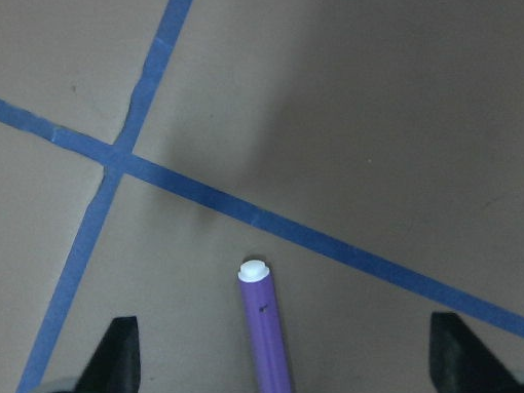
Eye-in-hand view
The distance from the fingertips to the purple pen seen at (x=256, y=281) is 2.3 inches.
